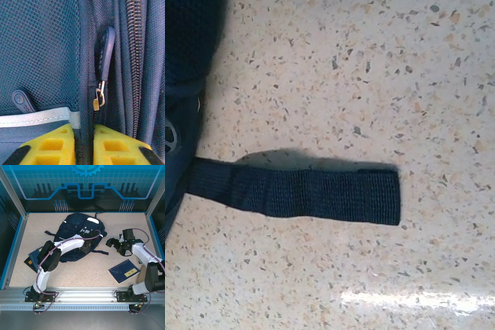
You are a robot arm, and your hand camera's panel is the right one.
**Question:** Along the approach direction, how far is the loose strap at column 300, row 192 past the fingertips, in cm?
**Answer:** 9.5

